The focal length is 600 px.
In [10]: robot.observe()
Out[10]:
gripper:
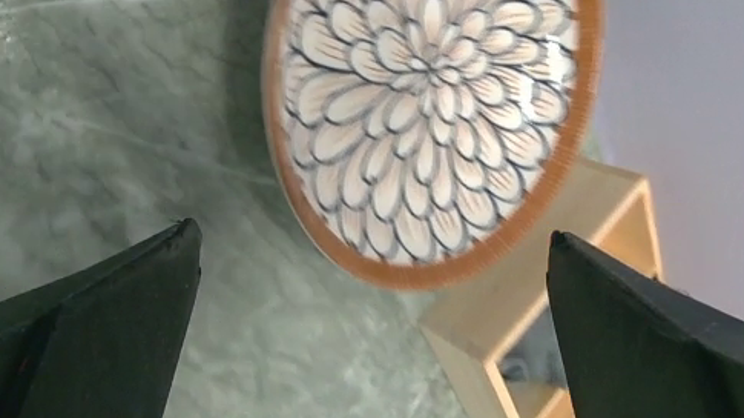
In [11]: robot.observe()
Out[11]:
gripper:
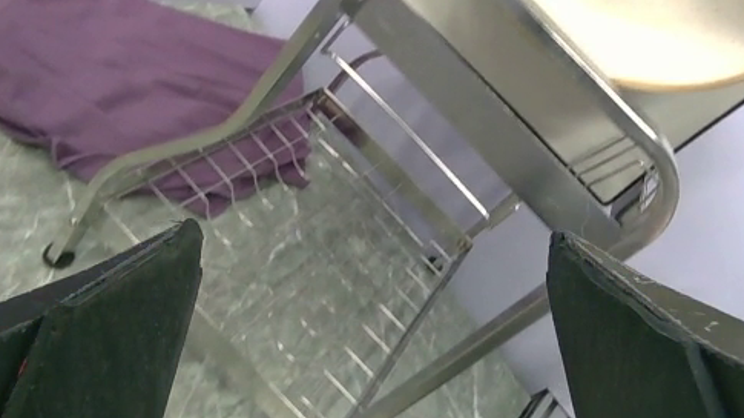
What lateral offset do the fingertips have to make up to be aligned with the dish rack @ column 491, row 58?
Right 5.5 cm

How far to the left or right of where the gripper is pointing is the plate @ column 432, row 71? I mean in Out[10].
Right 2.2 cm

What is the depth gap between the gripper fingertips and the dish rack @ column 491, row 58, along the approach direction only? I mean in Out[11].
Around 17.2 cm

